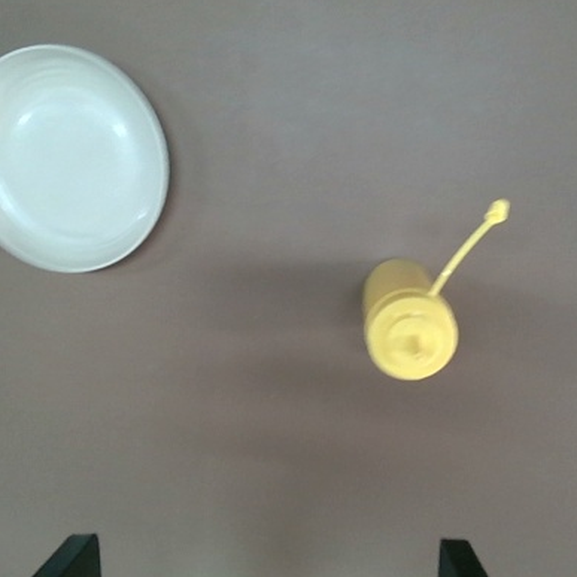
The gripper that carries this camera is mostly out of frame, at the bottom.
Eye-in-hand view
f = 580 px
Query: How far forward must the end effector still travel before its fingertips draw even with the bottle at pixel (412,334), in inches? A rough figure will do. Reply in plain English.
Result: In the gripper's forward direction, the gap from the tips to the bottle at pixel (412,334) measures 9 inches.
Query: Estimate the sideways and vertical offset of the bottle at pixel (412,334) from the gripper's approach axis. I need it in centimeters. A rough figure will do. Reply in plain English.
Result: The in-plane displacement from the gripper axis to the bottle at pixel (412,334) amounts to 8 centimeters right and 4 centimeters up.
